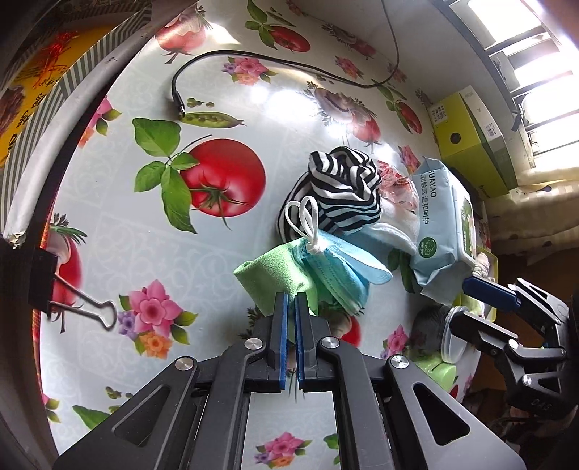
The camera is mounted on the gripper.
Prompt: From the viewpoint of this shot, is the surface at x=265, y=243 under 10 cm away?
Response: nope

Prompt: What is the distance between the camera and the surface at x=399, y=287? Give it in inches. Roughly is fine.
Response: Its depth is about 9 in.

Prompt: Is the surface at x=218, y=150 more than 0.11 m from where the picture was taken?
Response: yep

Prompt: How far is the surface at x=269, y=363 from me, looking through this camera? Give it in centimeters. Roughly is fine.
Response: The camera is 7 cm from the surface at x=269, y=363.

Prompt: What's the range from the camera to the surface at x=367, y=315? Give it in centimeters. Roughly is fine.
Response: I'd estimate 20 cm.

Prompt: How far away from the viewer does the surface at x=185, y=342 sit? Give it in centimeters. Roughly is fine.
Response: Close to 14 cm.

